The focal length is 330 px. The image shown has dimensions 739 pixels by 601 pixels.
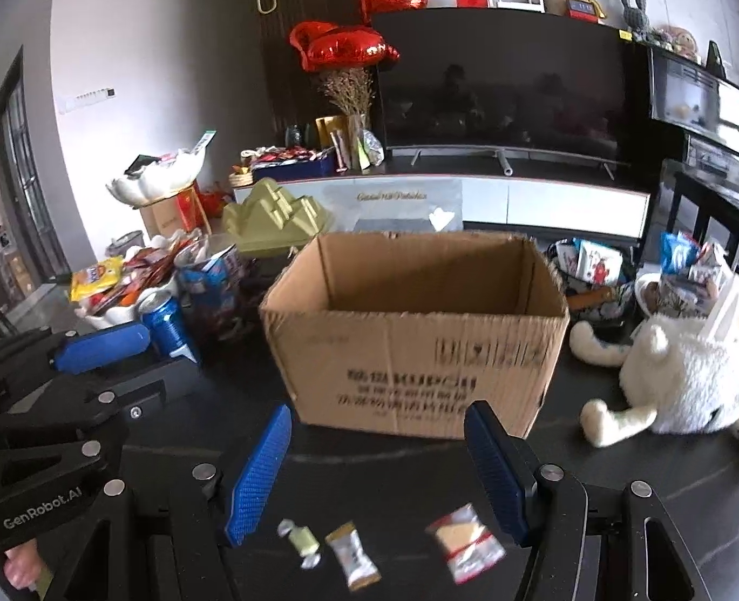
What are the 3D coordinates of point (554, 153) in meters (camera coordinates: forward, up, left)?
(1.299, 0.712, -0.871)

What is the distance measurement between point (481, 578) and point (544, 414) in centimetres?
18.4

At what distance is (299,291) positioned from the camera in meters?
0.324

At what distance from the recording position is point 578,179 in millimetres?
1133

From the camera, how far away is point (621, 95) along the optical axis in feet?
3.268

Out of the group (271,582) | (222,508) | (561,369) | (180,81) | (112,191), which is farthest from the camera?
(180,81)

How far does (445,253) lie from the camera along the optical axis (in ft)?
1.134

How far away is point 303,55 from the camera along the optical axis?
128.5cm

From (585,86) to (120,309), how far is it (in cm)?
180.4

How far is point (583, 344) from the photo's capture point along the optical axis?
0.346m

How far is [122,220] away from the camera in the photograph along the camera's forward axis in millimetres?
1815

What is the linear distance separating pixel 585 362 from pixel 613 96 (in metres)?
1.510

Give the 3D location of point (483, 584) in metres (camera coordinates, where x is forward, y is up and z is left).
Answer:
(0.177, -0.221, -0.088)

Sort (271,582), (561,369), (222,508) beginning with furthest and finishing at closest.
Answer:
(561,369) → (271,582) → (222,508)

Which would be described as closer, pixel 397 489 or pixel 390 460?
pixel 397 489

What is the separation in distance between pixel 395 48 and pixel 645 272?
1559 millimetres

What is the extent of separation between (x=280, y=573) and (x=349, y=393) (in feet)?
0.582

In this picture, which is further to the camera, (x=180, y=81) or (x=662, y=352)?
(x=180, y=81)

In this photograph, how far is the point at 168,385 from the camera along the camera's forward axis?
0.391 ft

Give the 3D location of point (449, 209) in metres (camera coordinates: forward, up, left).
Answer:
(0.446, 0.128, -0.111)

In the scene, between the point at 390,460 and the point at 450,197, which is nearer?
the point at 390,460

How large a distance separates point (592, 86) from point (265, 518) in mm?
1813

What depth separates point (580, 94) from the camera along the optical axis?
1.082 m
